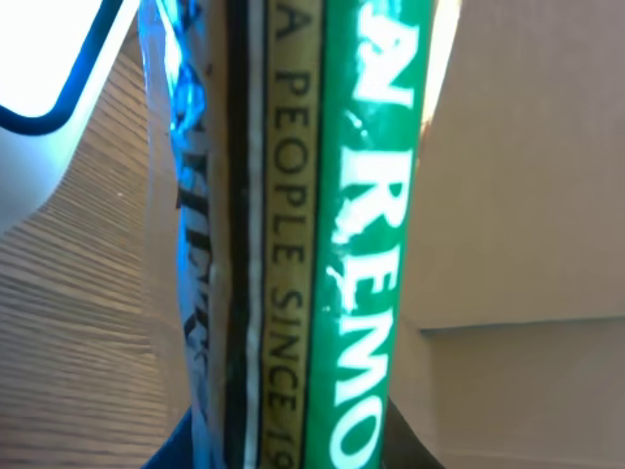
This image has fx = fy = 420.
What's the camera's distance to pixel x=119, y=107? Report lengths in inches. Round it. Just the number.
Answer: 10
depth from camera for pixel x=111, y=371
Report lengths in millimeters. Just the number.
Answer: 207
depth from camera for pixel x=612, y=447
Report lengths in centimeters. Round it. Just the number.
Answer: 64
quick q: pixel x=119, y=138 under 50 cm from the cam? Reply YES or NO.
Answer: YES
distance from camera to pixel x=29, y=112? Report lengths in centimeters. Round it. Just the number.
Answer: 13
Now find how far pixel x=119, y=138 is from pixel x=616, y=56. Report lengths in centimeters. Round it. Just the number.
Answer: 31
